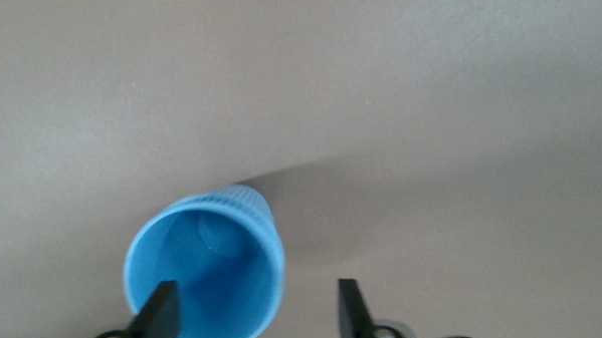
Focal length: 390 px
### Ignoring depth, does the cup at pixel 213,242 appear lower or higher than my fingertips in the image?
The cup at pixel 213,242 is higher in the image.

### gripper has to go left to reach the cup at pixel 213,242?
Yes.

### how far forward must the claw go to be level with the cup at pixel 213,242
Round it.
I'd say 6 inches.

